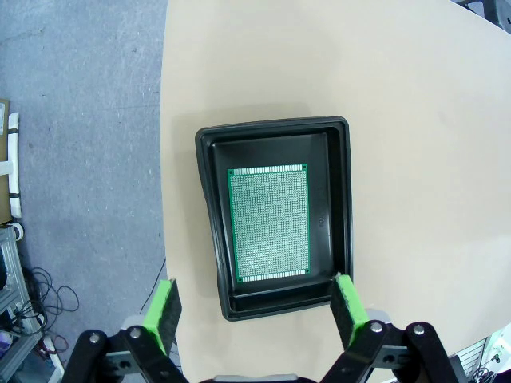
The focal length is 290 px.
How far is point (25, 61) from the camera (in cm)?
90.0
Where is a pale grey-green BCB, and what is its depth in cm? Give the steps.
Position in the image: (267, 224)
Edge pixels: (267, 167), (274, 278)
Apparent span = sqrt((274 - 267)^2 + (278 - 167)^2) = 111 px
Real span ≈ 11.8 cm
Distance from the camera = focal length * real span / apparent span = 290 * 11.8 / 111 = 30.8 cm
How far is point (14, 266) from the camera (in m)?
0.922
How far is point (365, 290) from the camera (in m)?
0.324
